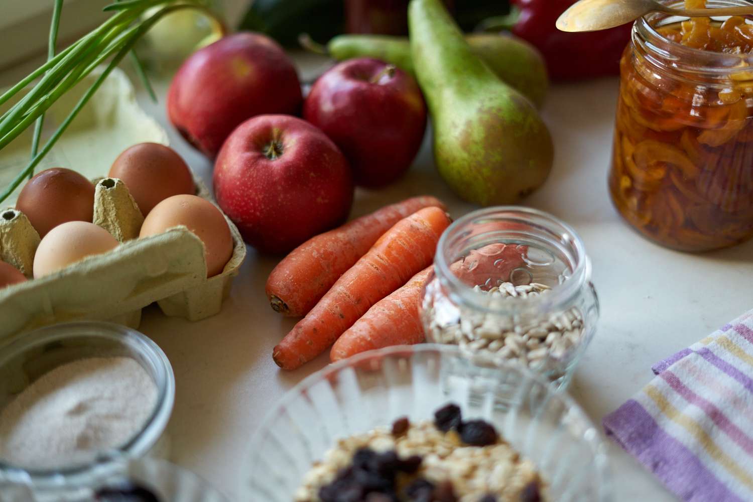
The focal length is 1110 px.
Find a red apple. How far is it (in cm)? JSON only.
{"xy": [281, 181], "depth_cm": 60.2}
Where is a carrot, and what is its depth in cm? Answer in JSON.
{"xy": [408, 299], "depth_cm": 57.7}
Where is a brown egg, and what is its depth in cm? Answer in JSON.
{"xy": [197, 224], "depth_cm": 56.4}
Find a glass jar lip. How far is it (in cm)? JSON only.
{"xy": [530, 301], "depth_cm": 50.1}
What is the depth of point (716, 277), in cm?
60.4
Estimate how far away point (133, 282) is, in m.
0.541
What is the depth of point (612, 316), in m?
0.585
